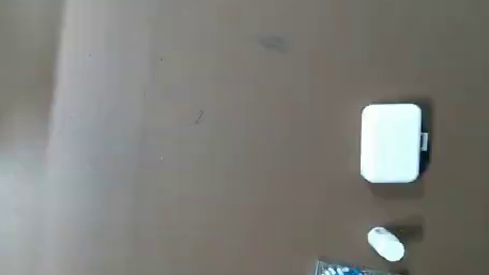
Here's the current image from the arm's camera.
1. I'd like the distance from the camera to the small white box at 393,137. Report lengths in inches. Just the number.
22.1
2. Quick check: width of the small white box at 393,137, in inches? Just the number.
3.2
